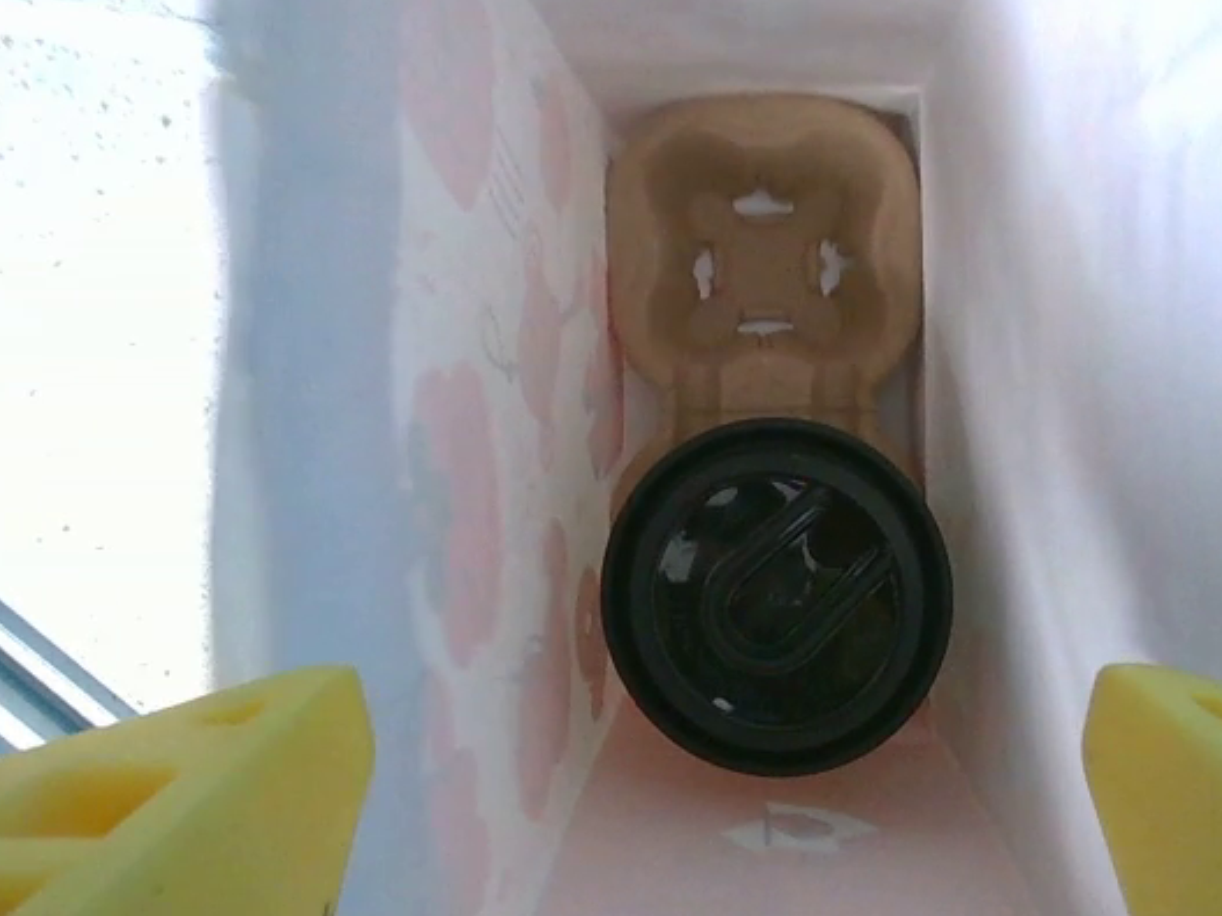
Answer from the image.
Question: What is the distance between the cardboard carrier at [764, 249] and the takeout coffee at [775, 597], measured point to point in cm?
Answer: The segment joining the cardboard carrier at [764, 249] and the takeout coffee at [775, 597] has a length of 16.1 cm.

Question: open gripper how much for the takeout coffee at [775, 597] in cm?
Answer: The takeout coffee at [775, 597] measures 8.6 cm across.

Question: In this picture, how far from the camera is the cardboard carrier at [764, 249] in cm?
Answer: The z-distance from the camera to the cardboard carrier at [764, 249] is 34.8 cm.

